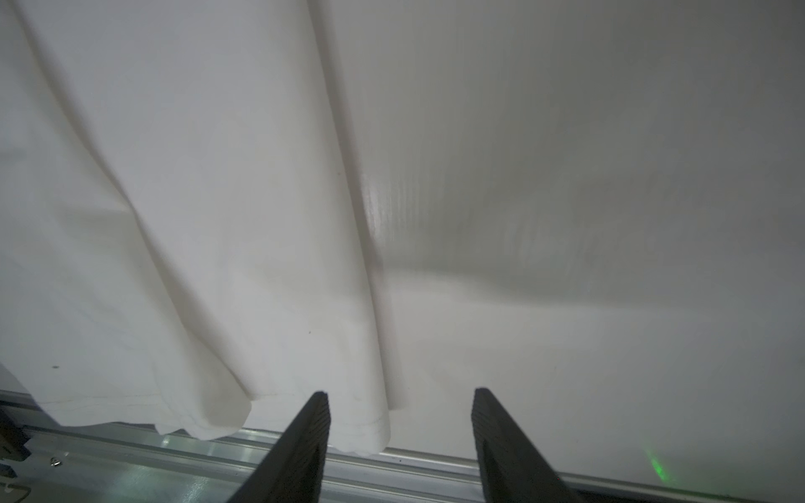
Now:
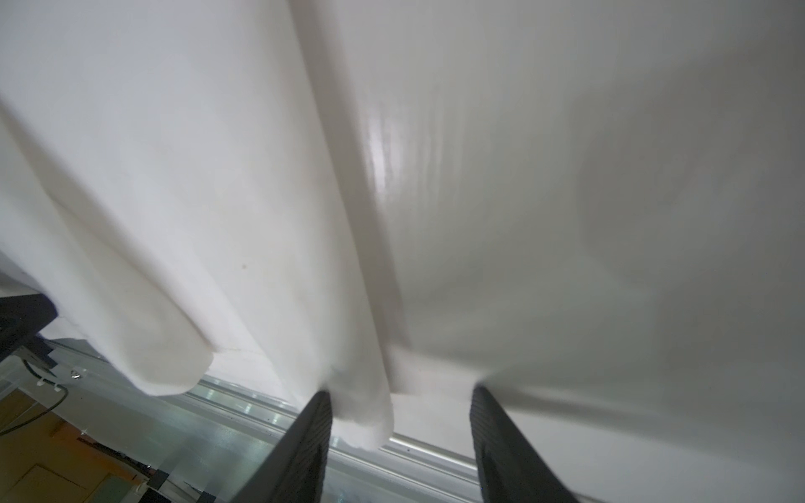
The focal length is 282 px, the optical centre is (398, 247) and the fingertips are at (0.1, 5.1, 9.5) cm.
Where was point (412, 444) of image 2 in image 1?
[405, 454]
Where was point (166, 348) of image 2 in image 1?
[221, 400]
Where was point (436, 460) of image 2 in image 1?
[428, 466]
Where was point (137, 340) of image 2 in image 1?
[211, 394]
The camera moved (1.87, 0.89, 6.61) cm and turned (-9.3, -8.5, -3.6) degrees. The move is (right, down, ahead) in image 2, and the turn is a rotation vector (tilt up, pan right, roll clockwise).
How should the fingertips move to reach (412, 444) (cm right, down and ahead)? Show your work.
Match in image 1: (405, 454)
Lens distortion: small, but non-square pixels can throw off triangulation
Depth ≈ 14.0 cm
Right of the camera ≈ 0.7 cm
Down from the camera ≈ 9.1 cm
Offset = (right, down, depth) - fingertips = (0.7, 9.1, 14.0) - (0.1, 5.1, 9.5) = (0.6, 4.0, 4.5) cm
Between the fingers? no
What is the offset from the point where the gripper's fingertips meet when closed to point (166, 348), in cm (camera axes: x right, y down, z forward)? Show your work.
Match in image 1: (221, 400)
Lens distortion: small
With the camera's turn undone = (221, 400) rotated by (9.3, 8.5, 3.6) degrees = (277, 328)
Parallax in x = 277 - 166 = 111 px
Pixels from centre = 277 - 398 = -121 px
Depth = (focal length * move right - pixels from centre * move ahead) / parallax = (282 * 1.87 - (-121) * 6.61) / 111 = (527.34 - (-799.81)) / 111 = 1327.15 / 111 = 12.0 cm
Right of the camera ≈ -9.9 cm
Down from the camera ≈ 4.0 cm
Offset = (right, down, depth) - fingertips = (-9.9, 4.0, 12.0) - (0.1, 5.1, 9.5) = (-10.0, -1.1, 2.5) cm
Between the fingers? no
